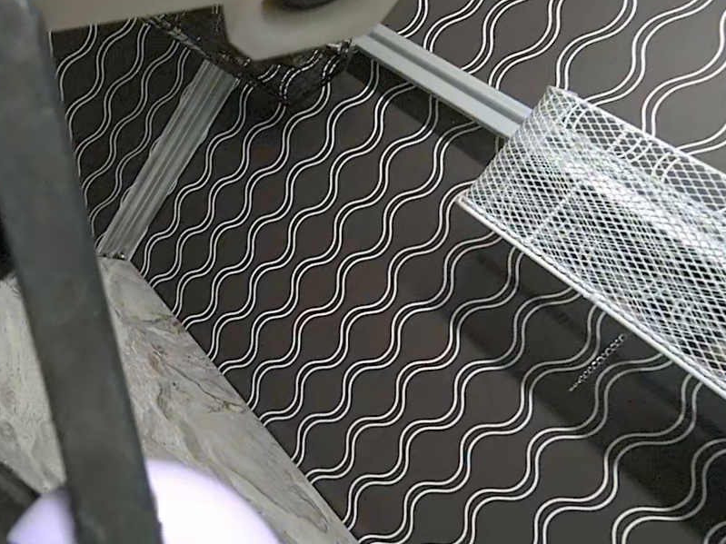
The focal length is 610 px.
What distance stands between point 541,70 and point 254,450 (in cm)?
45.8

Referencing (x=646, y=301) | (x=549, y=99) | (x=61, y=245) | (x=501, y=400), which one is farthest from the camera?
(x=501, y=400)

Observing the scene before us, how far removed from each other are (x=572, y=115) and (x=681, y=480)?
0.986ft

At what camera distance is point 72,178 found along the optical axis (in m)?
0.066

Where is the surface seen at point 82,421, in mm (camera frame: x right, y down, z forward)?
(-34, 18, 69)

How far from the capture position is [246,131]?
815 millimetres

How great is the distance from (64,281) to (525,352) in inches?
25.18

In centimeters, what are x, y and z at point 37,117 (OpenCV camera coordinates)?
(-3.7, -1.7, 6.3)

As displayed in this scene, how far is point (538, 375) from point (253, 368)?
0.305m

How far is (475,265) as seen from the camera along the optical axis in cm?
70.4

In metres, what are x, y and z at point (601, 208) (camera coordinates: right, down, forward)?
(0.158, -0.044, 0.537)

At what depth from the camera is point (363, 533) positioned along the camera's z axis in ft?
2.307

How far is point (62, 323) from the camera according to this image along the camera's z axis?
6.7cm

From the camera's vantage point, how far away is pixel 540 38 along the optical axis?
706 mm

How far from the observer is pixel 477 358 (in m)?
0.691

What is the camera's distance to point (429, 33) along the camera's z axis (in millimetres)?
744

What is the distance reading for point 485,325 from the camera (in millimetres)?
693

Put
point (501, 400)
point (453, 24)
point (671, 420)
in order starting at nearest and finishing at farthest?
point (671, 420), point (501, 400), point (453, 24)

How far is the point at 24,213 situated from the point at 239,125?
78.8 cm

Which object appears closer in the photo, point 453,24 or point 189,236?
point 453,24

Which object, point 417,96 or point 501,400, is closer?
point 501,400

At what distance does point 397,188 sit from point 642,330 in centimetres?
29.6

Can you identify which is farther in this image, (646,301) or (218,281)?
(218,281)
